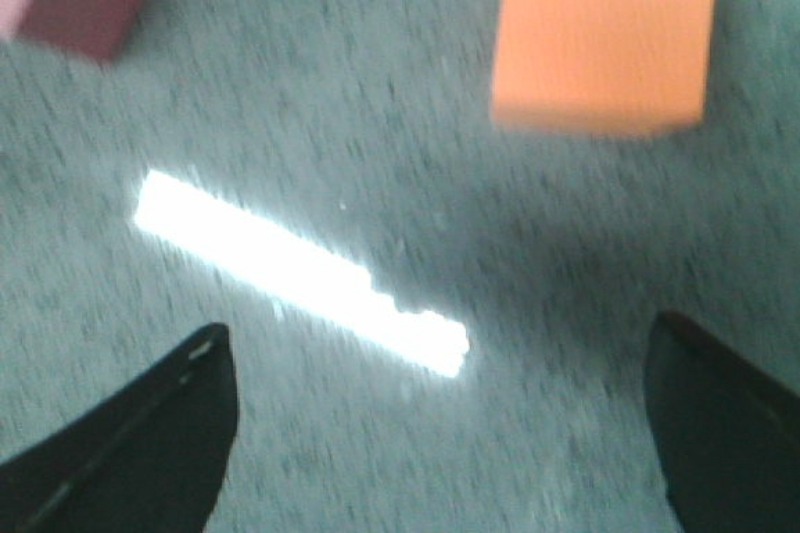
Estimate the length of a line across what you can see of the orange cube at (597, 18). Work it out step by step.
Physical size ≈ 6.0 cm
Opposite edges: (501, 9), (711, 30)
Size in the image = √((711 − 501)² + (30 − 9)²) = 211 px
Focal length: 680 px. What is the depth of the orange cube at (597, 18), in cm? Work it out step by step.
Distance from the camera = focal length × physical size ÷ size in the image = 680 × 6.0 ÷ 211 = 19.3 cm
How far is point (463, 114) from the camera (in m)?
0.263
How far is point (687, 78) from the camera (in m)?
0.197
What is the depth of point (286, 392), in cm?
26.4
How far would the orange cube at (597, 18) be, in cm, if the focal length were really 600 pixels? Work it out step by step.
Distance from the camera = focal length × physical size ÷ size in the image = 600 × 6.0 ÷ 211 = 17.1 cm
